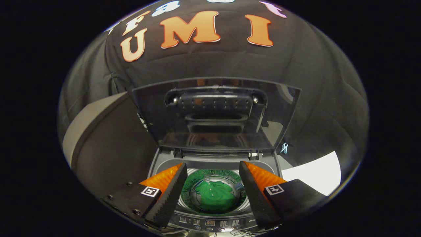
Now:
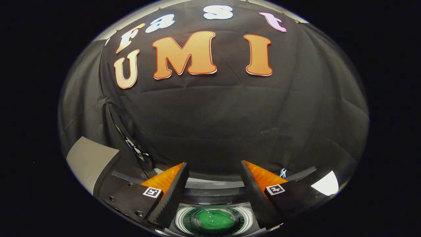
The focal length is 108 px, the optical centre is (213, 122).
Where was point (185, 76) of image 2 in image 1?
[191, 44]
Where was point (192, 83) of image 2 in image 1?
[198, 49]
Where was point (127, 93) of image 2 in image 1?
[134, 65]
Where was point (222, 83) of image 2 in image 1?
[225, 49]
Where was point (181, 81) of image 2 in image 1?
[187, 48]
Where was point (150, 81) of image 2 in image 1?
[157, 51]
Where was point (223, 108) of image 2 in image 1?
[227, 72]
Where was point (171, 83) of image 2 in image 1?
[177, 50]
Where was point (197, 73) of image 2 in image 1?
[202, 41]
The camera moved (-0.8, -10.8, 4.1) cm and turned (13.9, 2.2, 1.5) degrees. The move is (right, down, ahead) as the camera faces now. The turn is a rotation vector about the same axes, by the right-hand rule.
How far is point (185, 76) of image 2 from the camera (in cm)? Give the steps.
In image 1: (191, 44)
Lens distortion: too large to triangulate
Depth ≈ 52.4 cm
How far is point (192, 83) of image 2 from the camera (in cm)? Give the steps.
In image 1: (198, 49)
Lens distortion: too large to triangulate
Depth ≈ 54.2 cm
